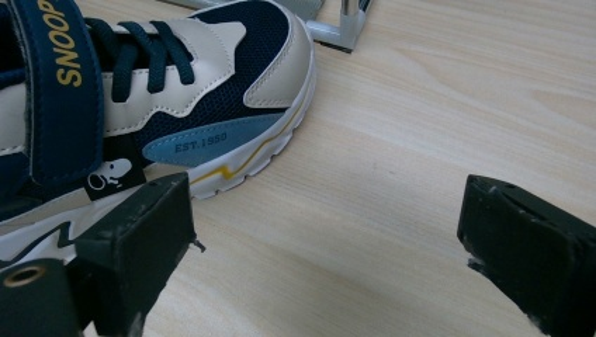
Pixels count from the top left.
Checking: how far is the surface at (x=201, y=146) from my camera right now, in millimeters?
144 mm

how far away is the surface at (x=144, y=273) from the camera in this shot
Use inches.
2.7 in

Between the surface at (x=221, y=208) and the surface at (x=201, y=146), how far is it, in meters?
0.045 m

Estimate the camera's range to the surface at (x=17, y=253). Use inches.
5.7 in

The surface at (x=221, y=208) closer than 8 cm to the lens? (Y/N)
N

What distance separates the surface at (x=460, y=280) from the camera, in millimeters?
152 mm

